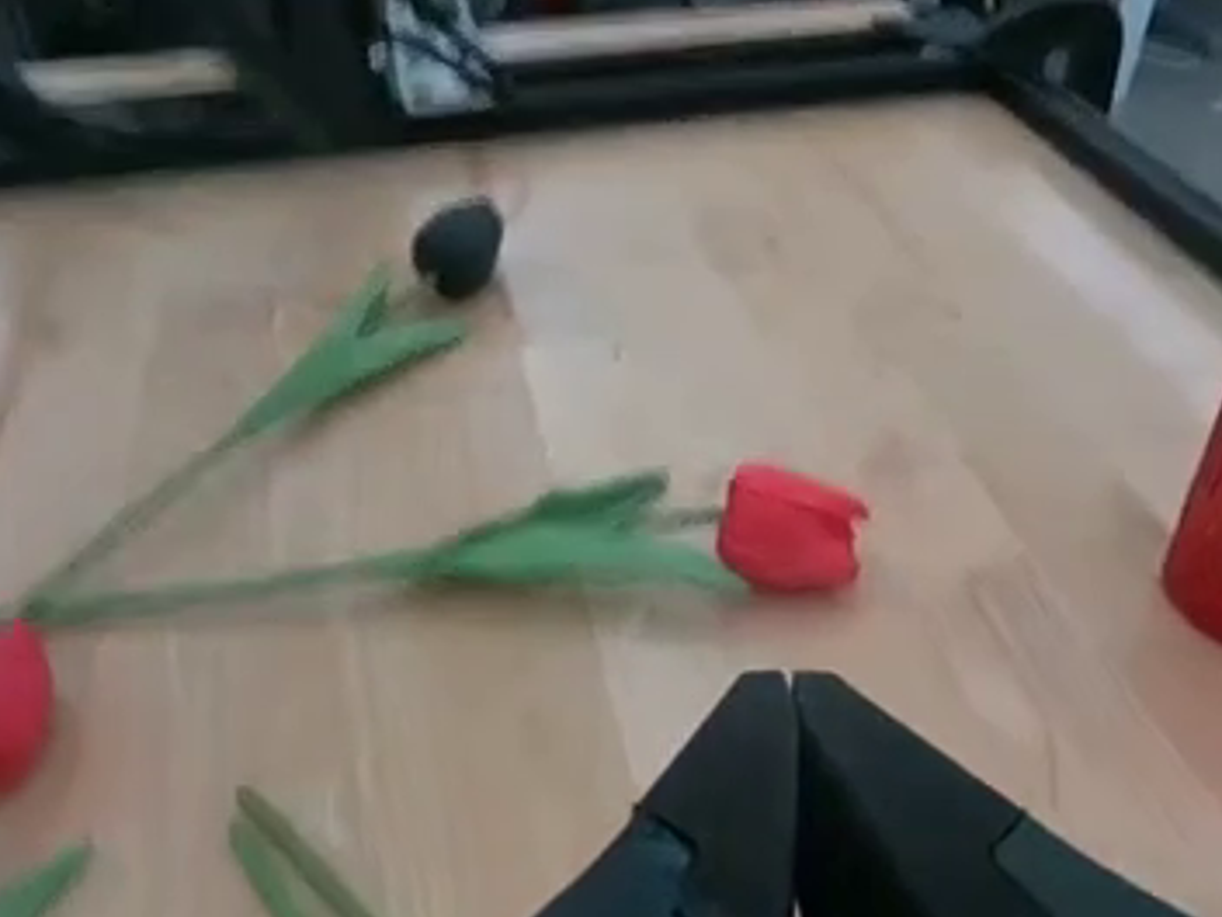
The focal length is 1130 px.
> Edge to edge, how wide is the red tulip near (793, 519)? Reply in plain English.
The estimated width of the red tulip near (793, 519) is 1.5 inches.
> What's the z-distance of the green leaf near (536, 550) from the camera? Reply in plain English.
The distance between the lens and the green leaf near (536, 550) is 13.1 inches.
> How far is the red tulip near (793, 519) from where the picture was taken? Reply in plain English.
The depth of the red tulip near (793, 519) is 12.9 inches.
